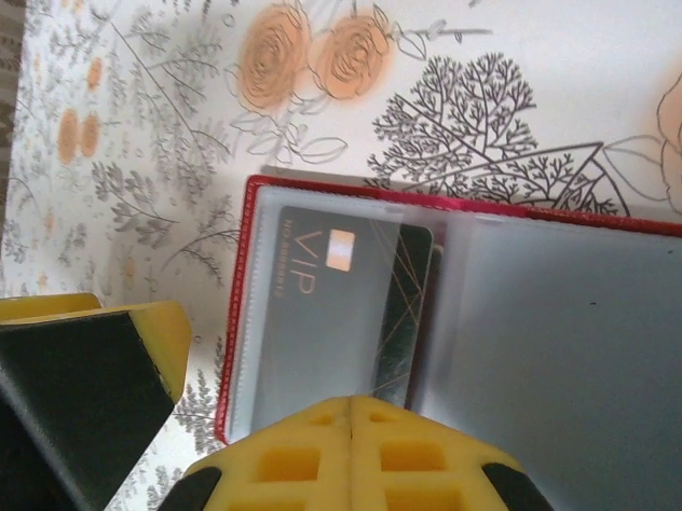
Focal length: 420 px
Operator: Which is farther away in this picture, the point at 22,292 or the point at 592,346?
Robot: The point at 22,292.
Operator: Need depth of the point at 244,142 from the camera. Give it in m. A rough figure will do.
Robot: 0.17 m.
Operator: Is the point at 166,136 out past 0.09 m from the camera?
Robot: Yes.
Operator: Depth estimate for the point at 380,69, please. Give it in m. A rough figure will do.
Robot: 0.13 m.
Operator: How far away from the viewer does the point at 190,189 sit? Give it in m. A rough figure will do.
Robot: 0.19 m.
